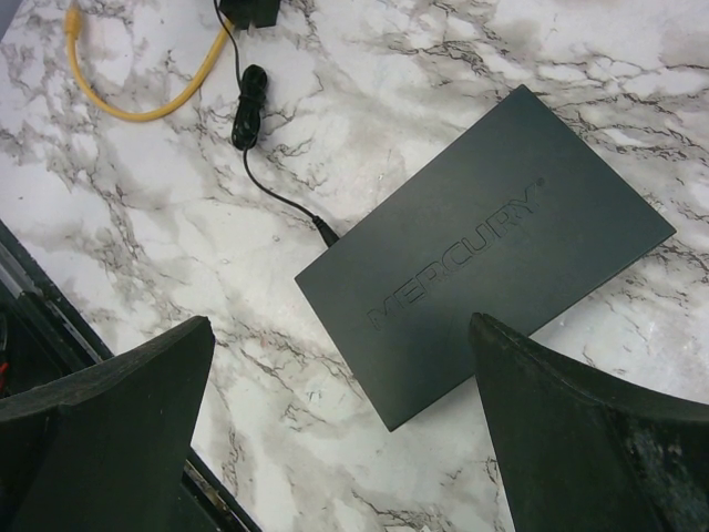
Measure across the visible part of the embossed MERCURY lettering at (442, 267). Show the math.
True size ~ 10.1 cm
Edges: (371, 323), (535, 196)
Size in the image = sqrt((535 - 371)**2 + (323 - 196)**2) = 207 px
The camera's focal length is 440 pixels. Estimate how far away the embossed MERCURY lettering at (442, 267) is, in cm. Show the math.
Depth = focal length * true size / size in the image = 440 * 10.1 / 207 = 21.5 cm
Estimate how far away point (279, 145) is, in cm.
29.9
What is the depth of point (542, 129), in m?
0.207
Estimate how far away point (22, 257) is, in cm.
39.6
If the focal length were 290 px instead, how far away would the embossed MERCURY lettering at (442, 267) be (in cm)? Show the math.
Depth = focal length * true size / size in the image = 290 * 10.1 / 207 = 14.1 cm
